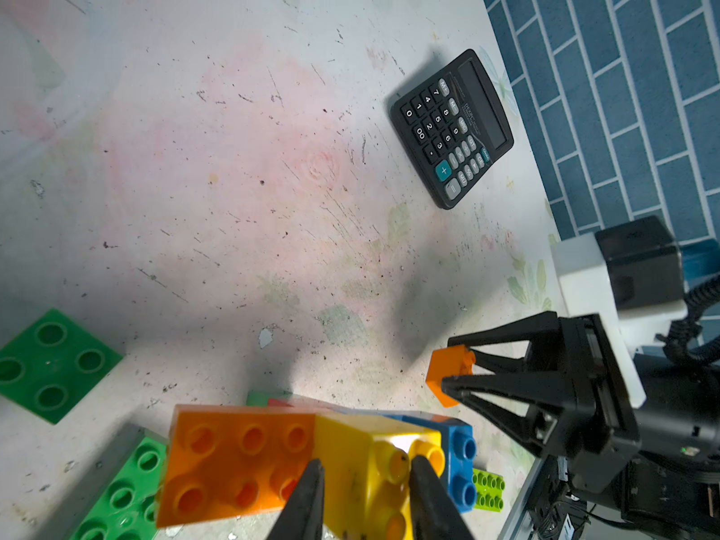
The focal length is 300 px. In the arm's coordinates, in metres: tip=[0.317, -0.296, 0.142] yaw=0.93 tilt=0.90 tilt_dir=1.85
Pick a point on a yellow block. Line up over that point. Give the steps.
Yellow block: pixel (366, 447)
Where the gripper would land: (367, 461)
Gap right in the image ≈ -0.008 m
Gap up in the image ≈ 0.007 m
Image right, in the arm's axes = (cos(yaw), sin(yaw)) = (cos(0.93), sin(0.93)) = (0.598, 0.802)
Image up, in the arm's axes = (-sin(yaw), cos(yaw)) = (-0.802, 0.598)
Move = gap right · image right + gap up · image up = -0.008 · (0.598, 0.802) + 0.007 · (-0.802, 0.598) = (-0.010, -0.002) m
New position = tip + move = (0.317, -0.296) + (-0.010, -0.002) = (0.307, -0.298) m
Length of the move = √((-0.010)² + (-0.002)²) = 0.010 m
Lined up already (within 0.02 m)? 0.010 < 0.02, so yes
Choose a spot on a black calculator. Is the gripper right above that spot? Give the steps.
Black calculator: pixel (451, 124)
Where the gripper would land: (367, 461)
Gap right in the image ≈ 0.193 m
Gap up in the image ≈ 0.267 m
Image right, in the arm's axes = (cos(yaw), sin(yaw)) = (cos(0.93), sin(0.93)) = (0.598, 0.802)
Image up, in the arm's axes = (-sin(yaw), cos(yaw)) = (-0.802, 0.598)
Move = gap right · image right + gap up · image up = 0.193 · (0.598, 0.802) + 0.267 · (-0.802, 0.598) = (-0.099, 0.314) m
New position = tip + move = (0.317, -0.296) + (-0.099, 0.314) = (0.218, 0.018) m
Length of the move = √((-0.099)² + 0.314²) = 0.329 m
Lined up (within 0.02 m)? 0.329 ≥ 0.02, so no
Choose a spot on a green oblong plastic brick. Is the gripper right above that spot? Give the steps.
Green oblong plastic brick: pixel (51, 364)
Where the gripper would land: (367, 461)
Gap right in the image ≈ -0.089 m
Gap up in the image ≈ 0.029 m
Image right, in the arm's axes = (cos(yaw), sin(yaw)) = (cos(0.93), sin(0.93)) = (0.598, 0.802)
Image up, in the arm's axes = (-sin(yaw), cos(yaw)) = (-0.802, 0.598)
Move = gap right · image right + gap up · image up = -0.089 · (0.598, 0.802) + 0.029 · (-0.802, 0.598) = (-0.076, -0.054) m
New position = tip + move = (0.317, -0.296) + (-0.076, -0.054) = (0.241, -0.350) m
Length of the move = √((-0.076)² + (-0.054)²) = 0.093 m
Lined up (within 0.02 m)? 0.093 ≥ 0.02, so no
